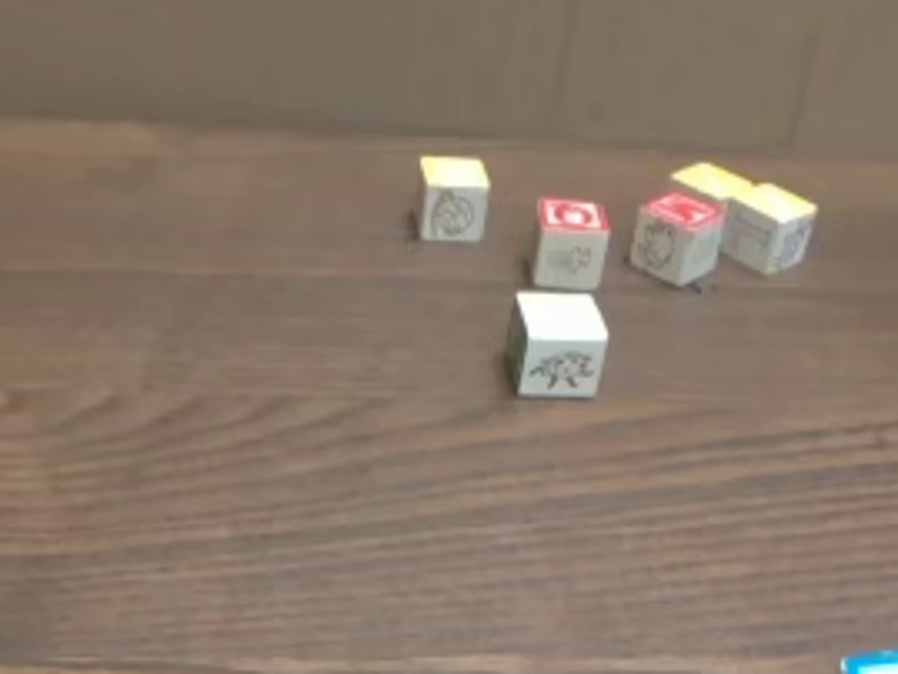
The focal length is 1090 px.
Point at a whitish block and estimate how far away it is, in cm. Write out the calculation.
Position in the image: (555, 338)
Edge pixels: (557, 295), (557, 395)
Apparent size = 395 - 295 = 100 px
Actual size ≈ 3.8 cm
Depth = focal length × actual size / apparent size = 1090 × 3.8 / 100 = 41.4 cm
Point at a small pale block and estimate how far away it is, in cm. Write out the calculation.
Position in the image: (682, 221)
Edge pixels: (665, 282), (687, 195)
Apparent size = √((687 - 665)² + (282 - 195)²) = 90 px
Actual size ≈ 4.1 cm
Depth = focal length × actual size / apparent size = 1090 × 4.1 / 90 = 49.7 cm
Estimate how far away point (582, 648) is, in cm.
31.1
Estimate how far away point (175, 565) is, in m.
0.327
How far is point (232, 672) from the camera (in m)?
0.295
